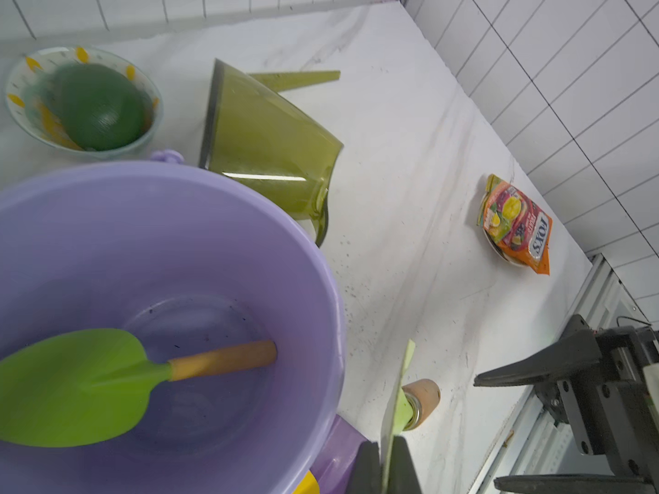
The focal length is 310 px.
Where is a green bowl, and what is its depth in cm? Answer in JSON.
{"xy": [26, 88], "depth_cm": 28.4}
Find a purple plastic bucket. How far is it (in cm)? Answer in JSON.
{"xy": [155, 249], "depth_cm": 24.3}
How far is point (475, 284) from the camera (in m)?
0.516
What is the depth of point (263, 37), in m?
0.479
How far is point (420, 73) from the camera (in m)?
0.628
